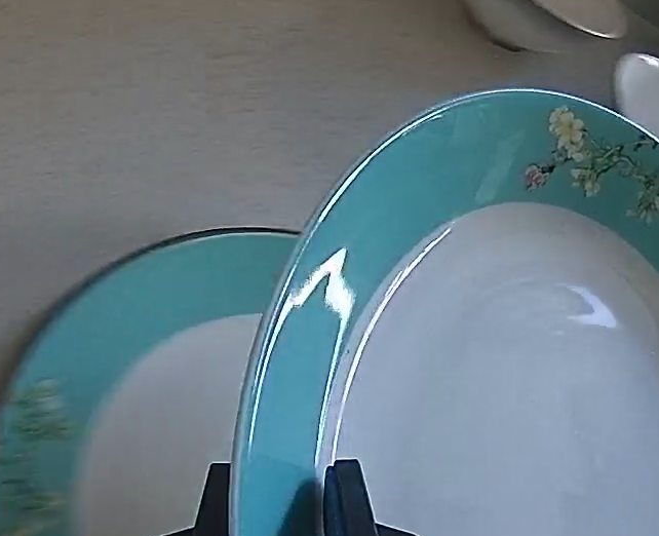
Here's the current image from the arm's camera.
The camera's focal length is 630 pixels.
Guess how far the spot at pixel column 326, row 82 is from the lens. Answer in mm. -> around 325 mm
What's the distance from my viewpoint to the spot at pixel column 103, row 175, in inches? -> around 10.0 in
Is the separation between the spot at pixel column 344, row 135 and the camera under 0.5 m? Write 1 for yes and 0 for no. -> 1
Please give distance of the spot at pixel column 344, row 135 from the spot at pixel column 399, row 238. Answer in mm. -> around 177 mm
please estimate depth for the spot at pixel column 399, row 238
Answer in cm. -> around 14.5 cm
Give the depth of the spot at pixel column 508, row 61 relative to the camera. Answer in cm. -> around 41.4 cm
